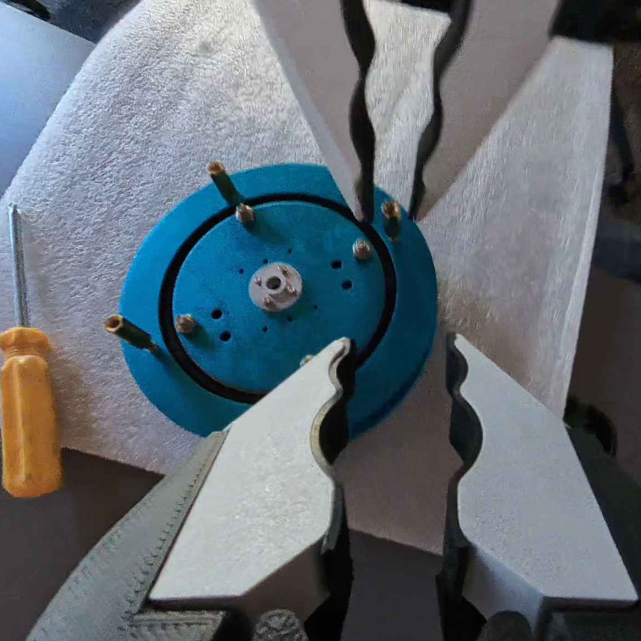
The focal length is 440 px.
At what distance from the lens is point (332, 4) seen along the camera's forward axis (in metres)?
0.107

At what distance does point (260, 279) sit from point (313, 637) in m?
0.132

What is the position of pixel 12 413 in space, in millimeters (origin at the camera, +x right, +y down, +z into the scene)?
(-112, 38, 191)

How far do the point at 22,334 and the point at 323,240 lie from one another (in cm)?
12.8

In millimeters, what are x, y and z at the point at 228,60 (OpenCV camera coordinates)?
(-43, -137, 278)

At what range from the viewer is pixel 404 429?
16.9 cm

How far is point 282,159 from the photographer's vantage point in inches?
9.39

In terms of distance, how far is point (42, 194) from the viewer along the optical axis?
258 millimetres

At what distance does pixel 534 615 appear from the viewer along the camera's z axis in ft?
0.173

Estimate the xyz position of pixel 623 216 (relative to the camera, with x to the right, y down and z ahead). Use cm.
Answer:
(70.4, -23.8, 94.7)

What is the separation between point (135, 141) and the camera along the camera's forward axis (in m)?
0.261

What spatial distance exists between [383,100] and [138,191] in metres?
0.130

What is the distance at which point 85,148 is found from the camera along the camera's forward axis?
10.42 inches

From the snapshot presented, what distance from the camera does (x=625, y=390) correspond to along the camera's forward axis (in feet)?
0.515

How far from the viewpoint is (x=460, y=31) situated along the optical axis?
0.353ft

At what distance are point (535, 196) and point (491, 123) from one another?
0.101 metres
